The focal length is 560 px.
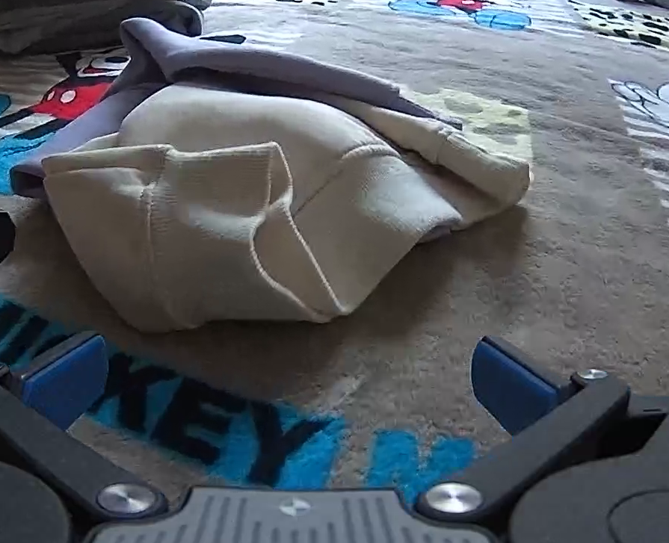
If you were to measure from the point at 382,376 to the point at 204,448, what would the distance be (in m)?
0.066

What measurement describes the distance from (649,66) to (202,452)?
56.7 cm

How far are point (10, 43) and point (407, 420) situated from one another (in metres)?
0.566

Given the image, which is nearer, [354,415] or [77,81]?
[354,415]

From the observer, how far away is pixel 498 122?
369 millimetres

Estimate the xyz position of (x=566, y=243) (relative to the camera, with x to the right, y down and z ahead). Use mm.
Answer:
(113, -11, 255)

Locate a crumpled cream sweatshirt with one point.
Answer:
(267,218)

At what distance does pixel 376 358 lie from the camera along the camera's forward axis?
0.200 m

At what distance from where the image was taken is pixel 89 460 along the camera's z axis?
0.213 feet

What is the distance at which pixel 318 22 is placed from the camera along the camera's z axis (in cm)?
54.9

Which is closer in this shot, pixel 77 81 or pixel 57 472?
pixel 57 472

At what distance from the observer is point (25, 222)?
0.256 meters

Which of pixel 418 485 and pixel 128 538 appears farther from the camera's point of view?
pixel 418 485

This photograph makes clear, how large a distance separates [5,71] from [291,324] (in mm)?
457

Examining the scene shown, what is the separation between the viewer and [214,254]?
0.188 metres

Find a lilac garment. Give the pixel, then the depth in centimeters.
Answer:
[223,69], 27.2 centimeters

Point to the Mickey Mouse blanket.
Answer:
(596, 240)

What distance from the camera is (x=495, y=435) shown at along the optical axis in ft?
0.567

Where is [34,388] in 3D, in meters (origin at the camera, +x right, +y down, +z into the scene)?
(-0.055, 0.023, 0.092)

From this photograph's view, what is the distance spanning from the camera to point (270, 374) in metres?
0.193
